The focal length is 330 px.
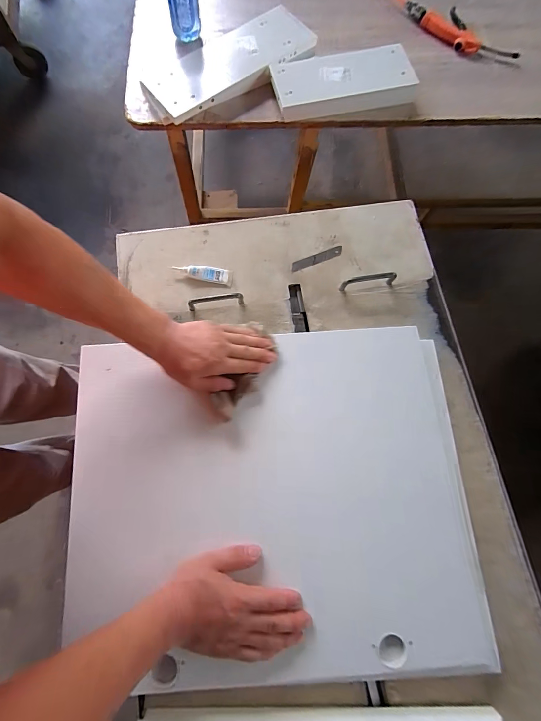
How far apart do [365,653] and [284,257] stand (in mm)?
591

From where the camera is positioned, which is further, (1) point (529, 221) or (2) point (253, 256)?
(1) point (529, 221)

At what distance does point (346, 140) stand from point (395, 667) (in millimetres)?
1796

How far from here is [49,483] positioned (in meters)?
0.842

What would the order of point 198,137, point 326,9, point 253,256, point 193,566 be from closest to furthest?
point 193,566
point 253,256
point 326,9
point 198,137

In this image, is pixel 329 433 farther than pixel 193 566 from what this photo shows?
Yes

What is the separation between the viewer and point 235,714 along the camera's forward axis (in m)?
0.460

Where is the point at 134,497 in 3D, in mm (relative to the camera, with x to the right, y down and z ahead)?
(-195, 191, 468)

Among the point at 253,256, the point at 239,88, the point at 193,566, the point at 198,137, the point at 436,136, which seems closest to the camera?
the point at 193,566

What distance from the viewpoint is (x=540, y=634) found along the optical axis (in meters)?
0.531

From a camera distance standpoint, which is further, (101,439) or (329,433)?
(329,433)

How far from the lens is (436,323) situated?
61.1 cm

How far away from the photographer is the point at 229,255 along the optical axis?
60.4 centimetres

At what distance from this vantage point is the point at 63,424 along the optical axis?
1.217m

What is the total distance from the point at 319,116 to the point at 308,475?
0.741 m

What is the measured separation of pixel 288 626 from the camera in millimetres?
442

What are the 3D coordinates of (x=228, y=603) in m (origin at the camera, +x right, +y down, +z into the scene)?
(-0.054, 0.286, 0.416)

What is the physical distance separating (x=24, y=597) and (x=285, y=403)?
126.3 centimetres

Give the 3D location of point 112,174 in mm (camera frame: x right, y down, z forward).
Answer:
(-831, -976, 1597)

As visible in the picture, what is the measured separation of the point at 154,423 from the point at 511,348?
1.508 m

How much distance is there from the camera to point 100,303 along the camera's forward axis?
383 mm

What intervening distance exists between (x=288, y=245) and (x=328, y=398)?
29.0 cm

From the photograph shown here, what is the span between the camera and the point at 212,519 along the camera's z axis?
1.606ft
